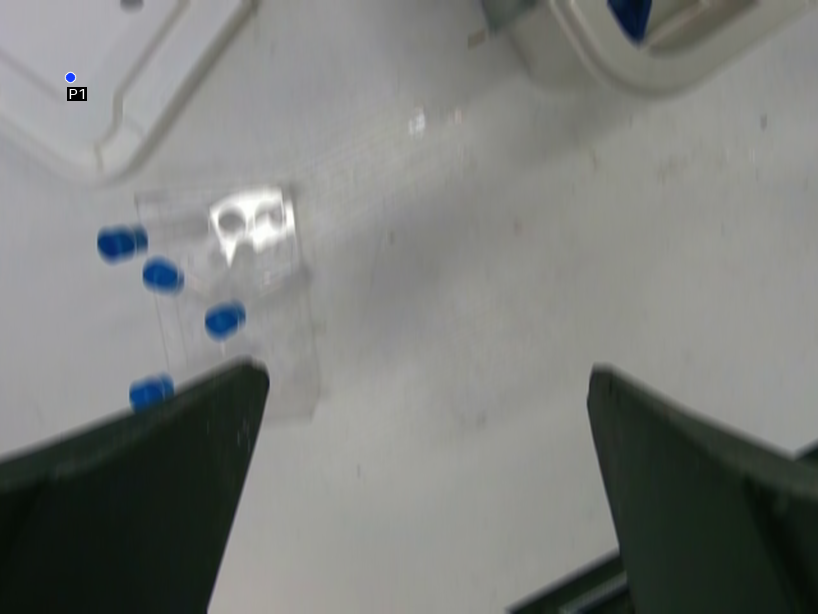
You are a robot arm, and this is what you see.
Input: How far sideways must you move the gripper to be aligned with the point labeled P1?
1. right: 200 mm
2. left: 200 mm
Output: 2.
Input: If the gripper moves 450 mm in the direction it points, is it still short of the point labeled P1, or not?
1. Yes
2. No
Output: 2.
